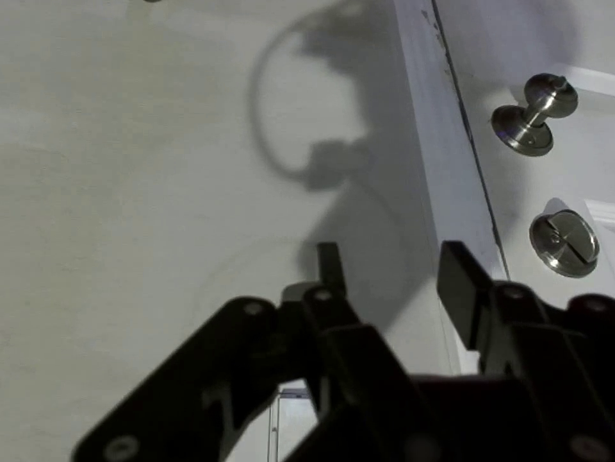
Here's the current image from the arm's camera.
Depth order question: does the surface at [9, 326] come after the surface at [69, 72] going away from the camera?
No.
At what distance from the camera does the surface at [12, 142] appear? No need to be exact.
0.33 m.
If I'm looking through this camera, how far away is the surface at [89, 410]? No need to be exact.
0.26 m.
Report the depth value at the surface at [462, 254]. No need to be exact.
0.16 m.
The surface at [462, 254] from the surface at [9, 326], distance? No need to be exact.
0.26 m.
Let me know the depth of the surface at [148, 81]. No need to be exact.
0.39 m.
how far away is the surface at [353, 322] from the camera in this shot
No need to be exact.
0.12 m.
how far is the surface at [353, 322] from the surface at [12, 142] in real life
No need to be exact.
0.32 m.
